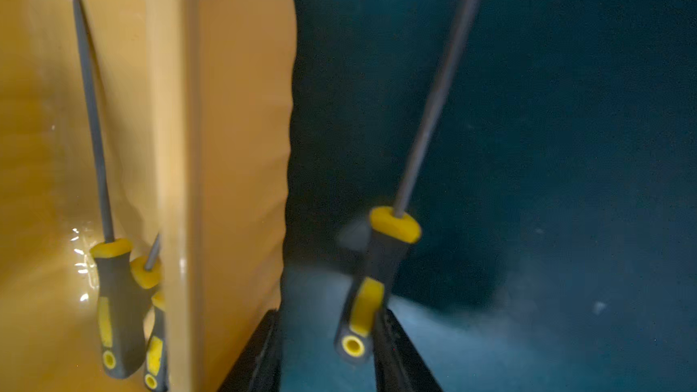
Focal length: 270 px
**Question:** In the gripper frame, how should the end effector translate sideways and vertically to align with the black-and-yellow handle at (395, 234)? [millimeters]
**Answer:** Right 27 mm, up 30 mm

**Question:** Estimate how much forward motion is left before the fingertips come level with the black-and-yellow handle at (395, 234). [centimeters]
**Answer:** 1.2 cm

